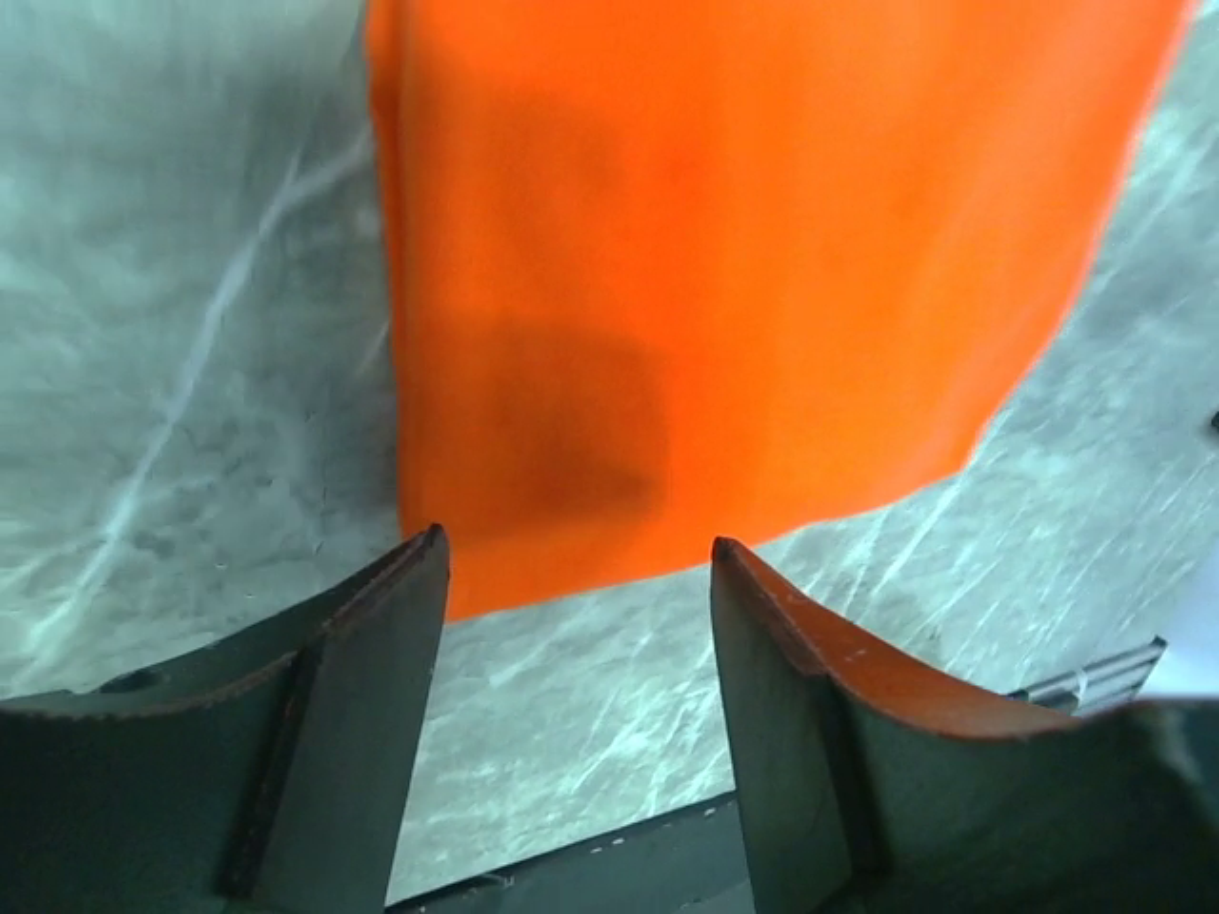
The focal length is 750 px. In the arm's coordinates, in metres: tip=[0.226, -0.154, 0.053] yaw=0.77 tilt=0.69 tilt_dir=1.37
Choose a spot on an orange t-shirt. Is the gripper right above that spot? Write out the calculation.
Orange t-shirt: at (734, 258)
Where the gripper would land: (505, 481)
Offset right in the picture ≈ 0.057 m
Offset up in the picture ≈ 0.045 m
Picture right, in the arm's axes = (cos(yaw), sin(yaw)) = (cos(0.77), sin(0.77)) = (0.718, 0.696)
Picture up, in the arm's axes = (-sin(yaw), cos(yaw)) = (-0.696, 0.718)
Move = offset right · picture right + offset up · picture up = 0.057 · (0.718, 0.696) + 0.045 · (-0.696, 0.718) = (0.010, 0.072) m
Goal = tip + move = (0.226, -0.154) + (0.010, 0.072) = (0.236, -0.082) m
Distance to move = √(0.010² + 0.072²) = 0.073 m
Lined up (within 0.02 m)? 0.073 ≥ 0.02, so no
